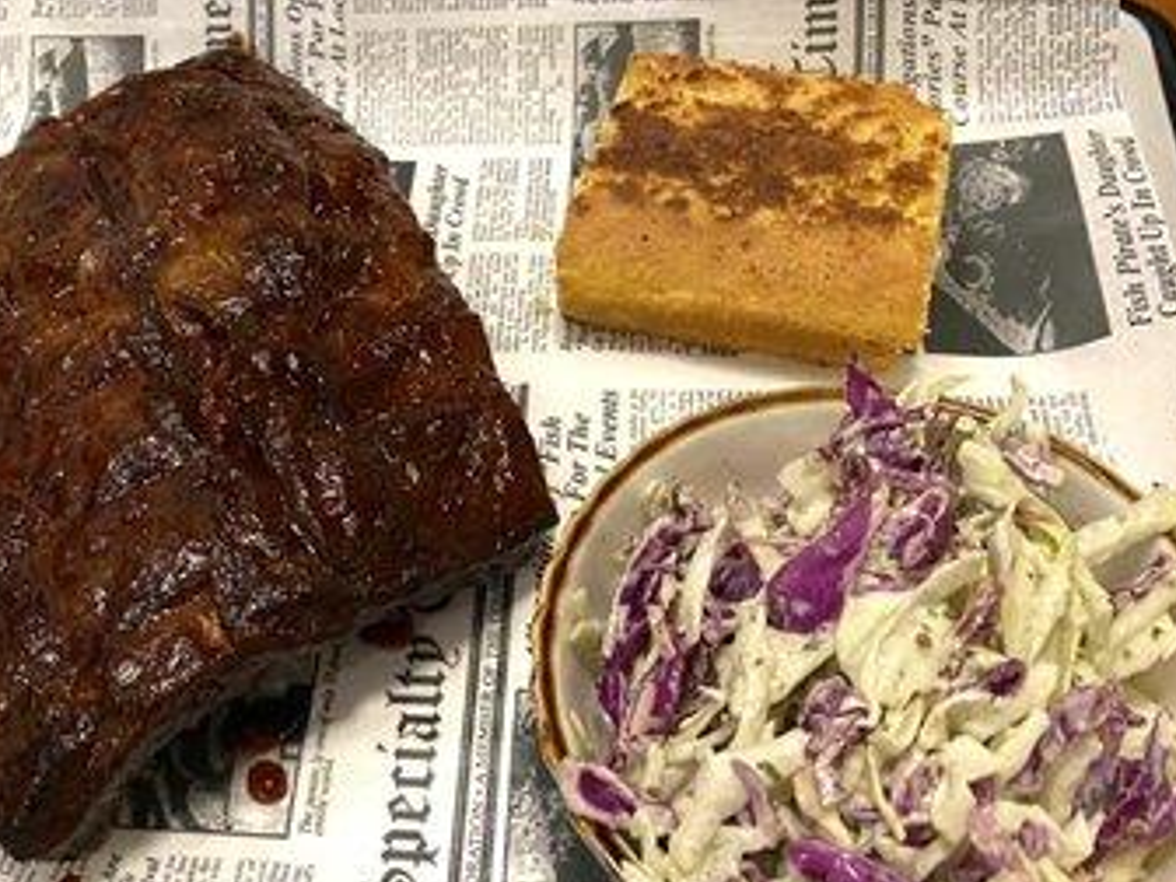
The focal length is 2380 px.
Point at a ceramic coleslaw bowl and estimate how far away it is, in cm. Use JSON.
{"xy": [1170, 684], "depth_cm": 45.2}
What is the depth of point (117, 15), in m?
0.61
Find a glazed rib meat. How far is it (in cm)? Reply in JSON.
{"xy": [166, 428], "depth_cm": 48.3}
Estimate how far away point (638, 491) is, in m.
0.48
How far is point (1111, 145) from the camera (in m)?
0.56
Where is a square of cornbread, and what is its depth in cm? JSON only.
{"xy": [757, 211], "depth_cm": 54.8}
